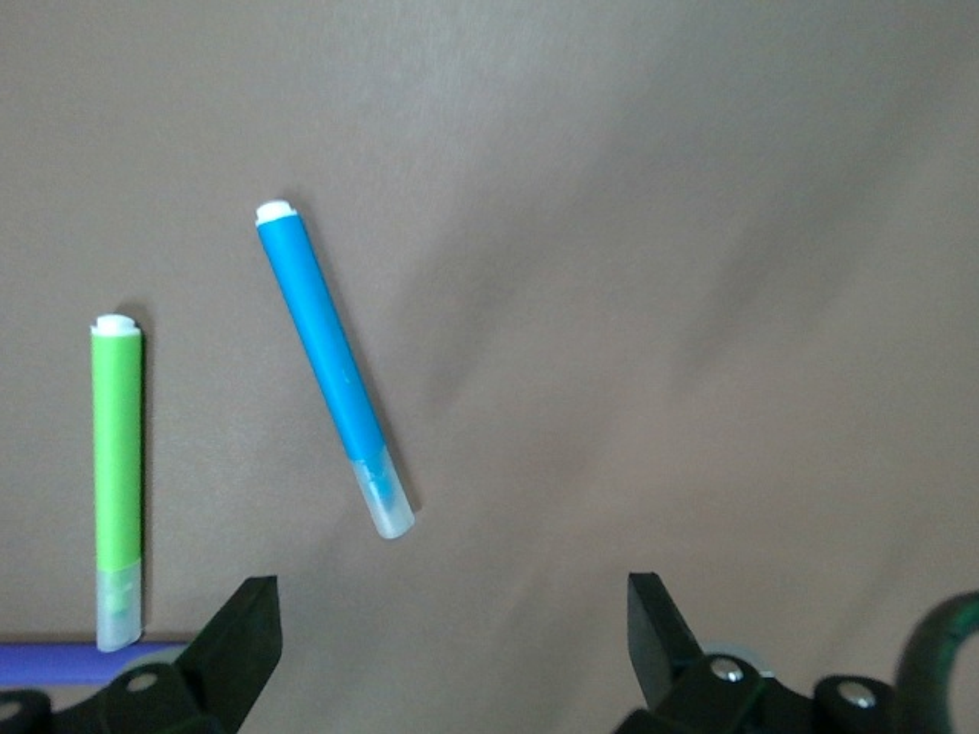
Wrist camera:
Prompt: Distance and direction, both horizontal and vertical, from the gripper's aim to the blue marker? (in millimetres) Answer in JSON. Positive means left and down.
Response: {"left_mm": 46, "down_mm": -54}

